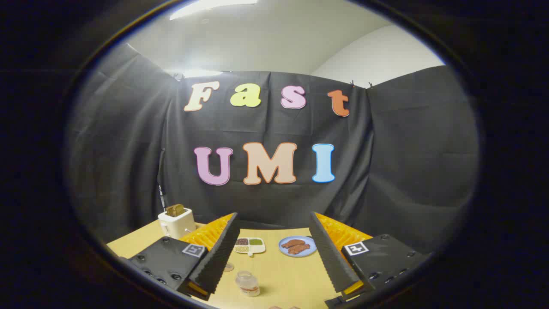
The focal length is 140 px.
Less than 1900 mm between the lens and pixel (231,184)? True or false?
True.

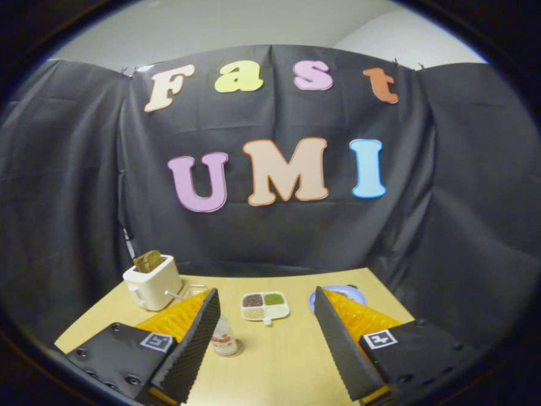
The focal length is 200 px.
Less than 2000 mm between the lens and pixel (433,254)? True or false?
True.

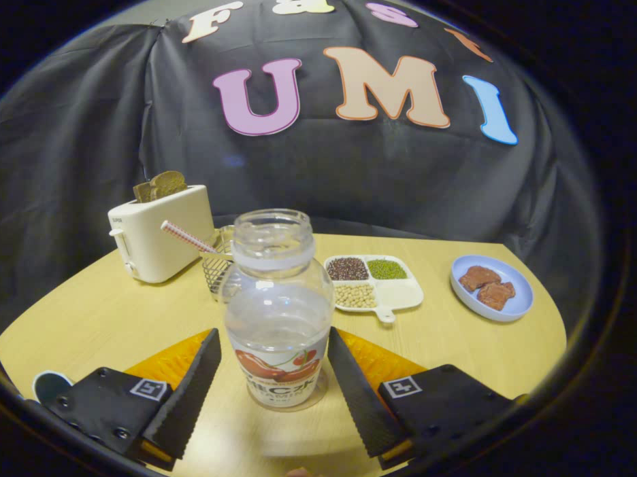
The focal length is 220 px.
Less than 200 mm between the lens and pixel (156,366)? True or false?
True.

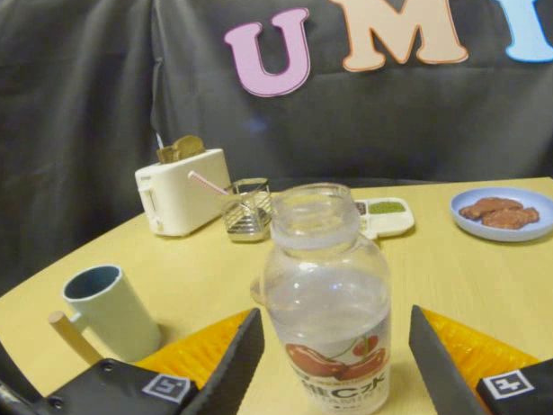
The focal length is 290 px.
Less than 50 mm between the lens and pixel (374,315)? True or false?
False.

